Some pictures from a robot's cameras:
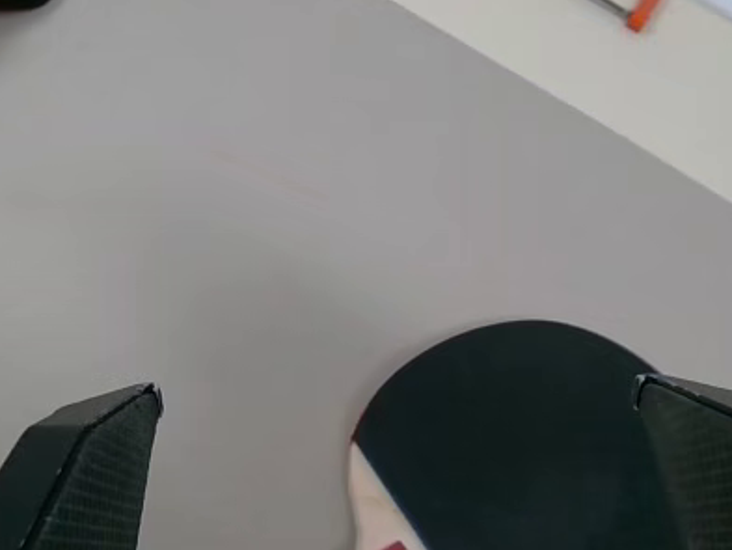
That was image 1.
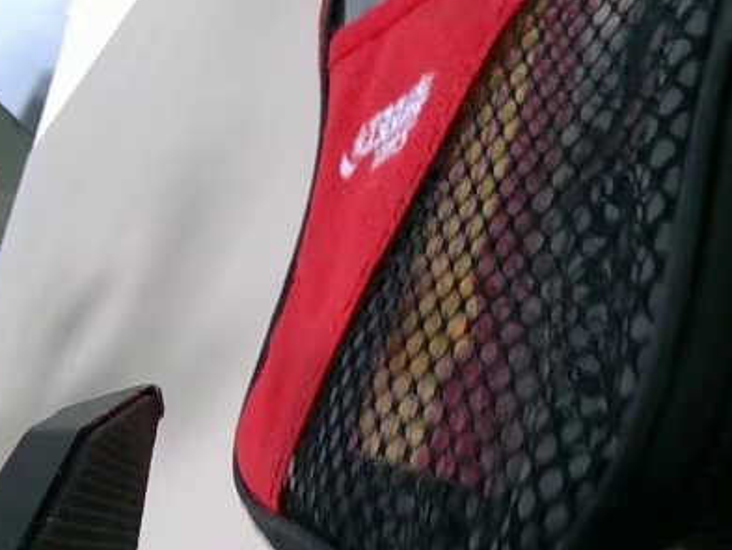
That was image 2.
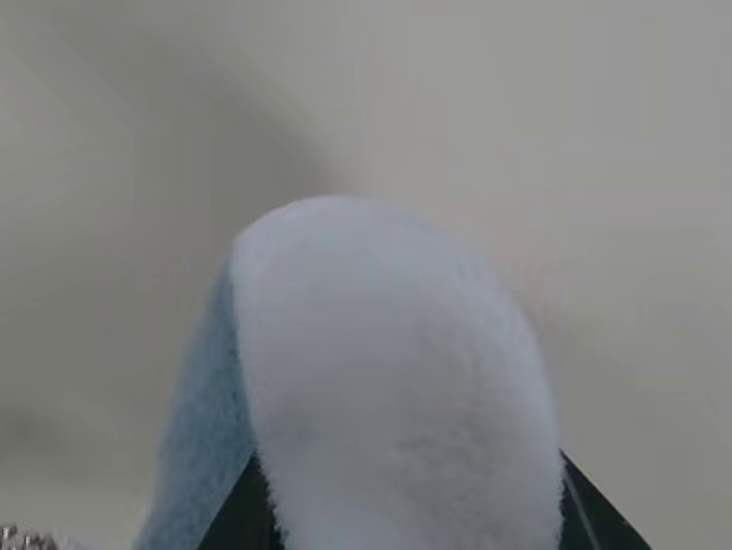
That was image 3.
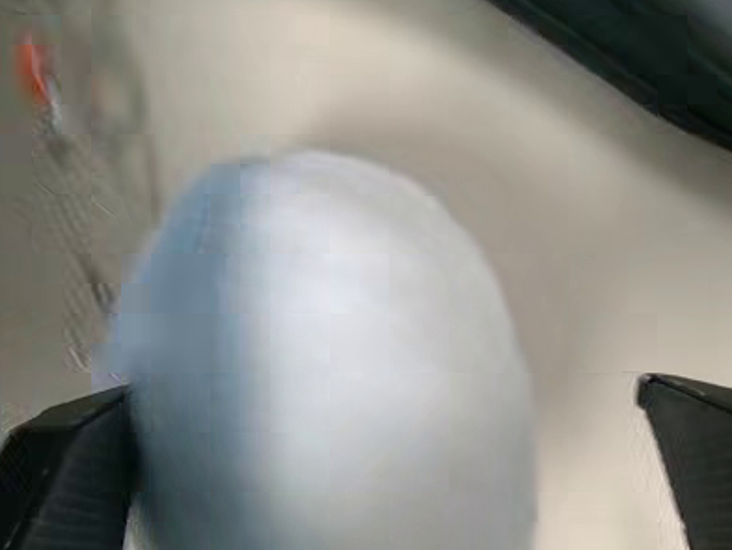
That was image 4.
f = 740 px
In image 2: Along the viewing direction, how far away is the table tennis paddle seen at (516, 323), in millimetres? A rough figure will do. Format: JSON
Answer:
{"estimate_mm": 91}
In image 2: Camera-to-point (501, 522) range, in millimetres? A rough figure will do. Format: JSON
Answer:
{"estimate_mm": 77}
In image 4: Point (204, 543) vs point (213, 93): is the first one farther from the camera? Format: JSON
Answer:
{"estimate": false}
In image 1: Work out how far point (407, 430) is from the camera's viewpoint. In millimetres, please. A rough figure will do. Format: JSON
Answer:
{"estimate_mm": 276}
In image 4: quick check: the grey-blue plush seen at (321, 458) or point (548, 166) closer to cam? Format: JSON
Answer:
{"estimate": "grey-blue plush seen at (321, 458)"}
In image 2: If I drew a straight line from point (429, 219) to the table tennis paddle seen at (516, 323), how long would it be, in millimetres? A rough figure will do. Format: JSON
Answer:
{"estimate_mm": 37}
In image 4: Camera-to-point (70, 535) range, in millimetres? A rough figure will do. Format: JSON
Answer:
{"estimate_mm": 70}
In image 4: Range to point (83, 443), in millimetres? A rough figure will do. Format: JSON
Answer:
{"estimate_mm": 75}
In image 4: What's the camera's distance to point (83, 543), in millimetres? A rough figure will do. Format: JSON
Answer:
{"estimate_mm": 73}
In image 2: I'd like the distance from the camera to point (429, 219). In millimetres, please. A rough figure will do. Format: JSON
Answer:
{"estimate_mm": 125}
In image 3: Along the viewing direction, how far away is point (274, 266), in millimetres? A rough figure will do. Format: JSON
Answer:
{"estimate_mm": 80}
